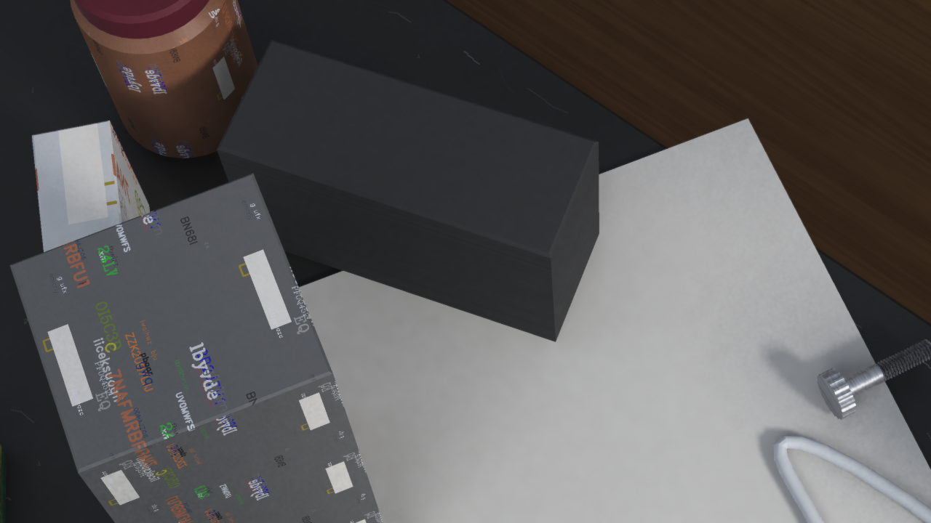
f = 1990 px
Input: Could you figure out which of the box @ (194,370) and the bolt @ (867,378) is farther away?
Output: The bolt
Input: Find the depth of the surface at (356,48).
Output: 85.8 cm
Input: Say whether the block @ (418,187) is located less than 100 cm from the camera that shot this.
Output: Yes
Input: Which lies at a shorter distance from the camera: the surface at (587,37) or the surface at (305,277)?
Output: The surface at (305,277)
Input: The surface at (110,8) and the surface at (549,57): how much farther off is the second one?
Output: 97.2 cm
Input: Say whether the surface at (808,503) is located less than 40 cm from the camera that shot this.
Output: No
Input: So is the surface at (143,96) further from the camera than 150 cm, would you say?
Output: No
